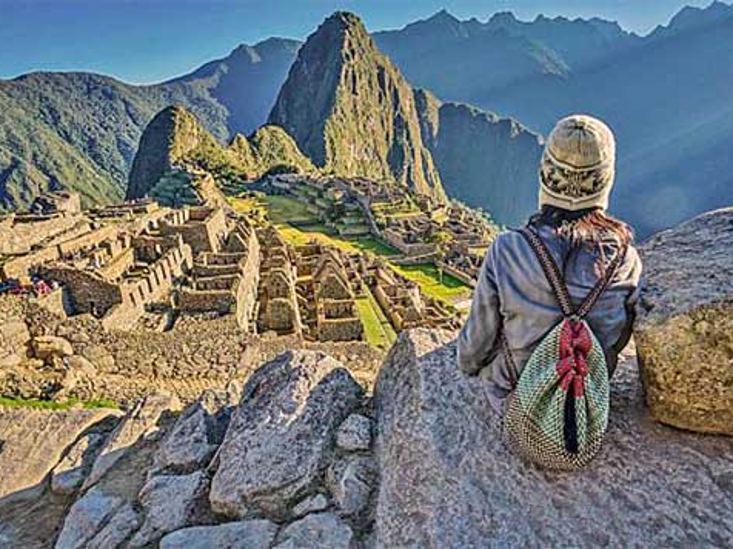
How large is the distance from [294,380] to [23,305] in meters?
11.3

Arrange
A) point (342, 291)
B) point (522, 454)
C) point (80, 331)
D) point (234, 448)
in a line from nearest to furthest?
1. point (522, 454)
2. point (234, 448)
3. point (80, 331)
4. point (342, 291)

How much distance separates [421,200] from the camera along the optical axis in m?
63.4

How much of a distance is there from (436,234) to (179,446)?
135 ft

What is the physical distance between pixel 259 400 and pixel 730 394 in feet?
9.84

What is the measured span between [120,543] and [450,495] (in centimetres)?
190

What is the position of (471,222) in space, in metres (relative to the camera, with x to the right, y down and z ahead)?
(12.86, -6.36, 60.40)

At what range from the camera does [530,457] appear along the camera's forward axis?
2.51 metres

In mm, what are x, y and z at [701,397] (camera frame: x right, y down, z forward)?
(1831, 674, 2624)

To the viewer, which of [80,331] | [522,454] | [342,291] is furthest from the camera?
[342,291]

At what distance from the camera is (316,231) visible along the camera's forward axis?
153 feet

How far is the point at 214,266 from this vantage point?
18.0m

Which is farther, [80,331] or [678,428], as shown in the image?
[80,331]

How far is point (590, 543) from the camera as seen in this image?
7.53 ft

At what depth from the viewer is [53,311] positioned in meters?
13.1

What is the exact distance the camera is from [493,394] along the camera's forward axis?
9.26 ft

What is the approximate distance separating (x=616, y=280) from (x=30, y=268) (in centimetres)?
1915

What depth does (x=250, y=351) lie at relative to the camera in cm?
1227

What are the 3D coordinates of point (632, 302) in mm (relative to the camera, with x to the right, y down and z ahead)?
(1455, 152, 2657)

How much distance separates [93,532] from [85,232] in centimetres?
2142

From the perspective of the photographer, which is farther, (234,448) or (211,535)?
(234,448)

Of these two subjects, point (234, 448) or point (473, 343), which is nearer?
point (473, 343)

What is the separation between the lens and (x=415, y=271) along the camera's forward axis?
38.0 meters
